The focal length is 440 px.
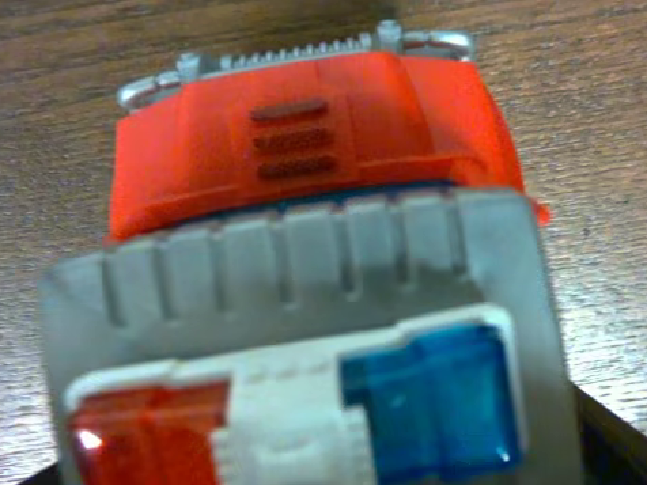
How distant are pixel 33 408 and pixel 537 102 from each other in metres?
0.136

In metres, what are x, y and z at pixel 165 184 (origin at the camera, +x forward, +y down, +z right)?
(0.063, -0.008, -0.022)

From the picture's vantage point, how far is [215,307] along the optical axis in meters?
0.055

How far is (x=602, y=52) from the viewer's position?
0.087m

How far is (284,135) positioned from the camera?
0.061 metres

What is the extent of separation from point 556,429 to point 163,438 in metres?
0.048

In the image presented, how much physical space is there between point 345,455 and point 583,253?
0.252 ft

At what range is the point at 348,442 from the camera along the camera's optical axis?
0.051 m

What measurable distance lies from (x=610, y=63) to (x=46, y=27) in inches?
4.55

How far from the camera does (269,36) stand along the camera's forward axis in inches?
3.52

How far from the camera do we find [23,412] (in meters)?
0.111

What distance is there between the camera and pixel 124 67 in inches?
3.64

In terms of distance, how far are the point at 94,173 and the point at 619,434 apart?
0.109 meters

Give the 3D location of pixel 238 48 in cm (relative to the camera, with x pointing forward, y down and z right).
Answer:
(9.0, -3.9, -1.7)

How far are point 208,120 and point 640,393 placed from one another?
0.118 m

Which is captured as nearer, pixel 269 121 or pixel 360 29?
pixel 269 121

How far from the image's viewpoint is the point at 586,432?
6.5 cm

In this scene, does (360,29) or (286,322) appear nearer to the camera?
(286,322)

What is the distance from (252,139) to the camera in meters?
0.062

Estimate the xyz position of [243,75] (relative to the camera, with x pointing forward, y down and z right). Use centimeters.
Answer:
(6.3, -2.4, -1.1)

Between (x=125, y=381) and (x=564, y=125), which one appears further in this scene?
(x=564, y=125)
